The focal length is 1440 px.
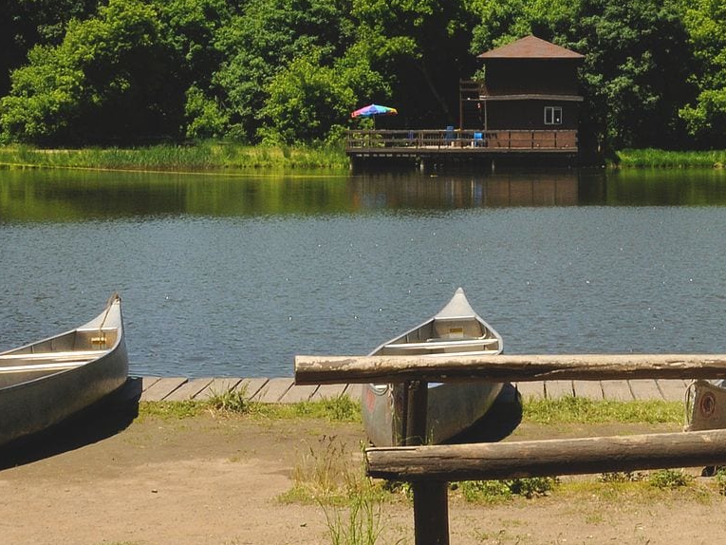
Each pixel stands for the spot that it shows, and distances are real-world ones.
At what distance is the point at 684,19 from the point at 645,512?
69651mm

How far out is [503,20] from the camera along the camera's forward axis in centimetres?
7651

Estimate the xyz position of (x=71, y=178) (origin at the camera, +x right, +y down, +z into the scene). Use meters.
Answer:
(-12.34, -3.98, 62.58)

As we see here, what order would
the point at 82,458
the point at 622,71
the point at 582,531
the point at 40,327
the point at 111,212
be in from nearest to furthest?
the point at 582,531, the point at 82,458, the point at 40,327, the point at 111,212, the point at 622,71

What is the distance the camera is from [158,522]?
9.13 m

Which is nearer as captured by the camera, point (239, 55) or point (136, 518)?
point (136, 518)

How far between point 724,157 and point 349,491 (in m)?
66.6

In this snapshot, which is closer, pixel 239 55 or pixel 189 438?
pixel 189 438

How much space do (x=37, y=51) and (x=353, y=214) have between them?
4212 centimetres

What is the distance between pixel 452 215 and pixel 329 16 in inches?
1469

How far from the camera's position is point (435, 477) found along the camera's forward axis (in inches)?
242

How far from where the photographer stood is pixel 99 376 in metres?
13.2

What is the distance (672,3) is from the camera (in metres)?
73.6

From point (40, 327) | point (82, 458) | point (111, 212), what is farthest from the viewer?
point (111, 212)

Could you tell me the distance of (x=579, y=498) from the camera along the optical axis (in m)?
9.09

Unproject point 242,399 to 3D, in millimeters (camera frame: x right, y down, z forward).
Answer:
(-1103, 1171, 13430)

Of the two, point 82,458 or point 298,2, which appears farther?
point 298,2

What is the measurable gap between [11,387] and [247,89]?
6492 cm

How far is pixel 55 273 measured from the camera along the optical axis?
2795 centimetres

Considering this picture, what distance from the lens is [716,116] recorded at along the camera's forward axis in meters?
74.0

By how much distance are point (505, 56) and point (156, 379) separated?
56559mm

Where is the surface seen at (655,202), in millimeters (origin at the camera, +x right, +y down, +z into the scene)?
(9468, -2264, 45970)

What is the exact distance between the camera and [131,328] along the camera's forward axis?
2141 cm
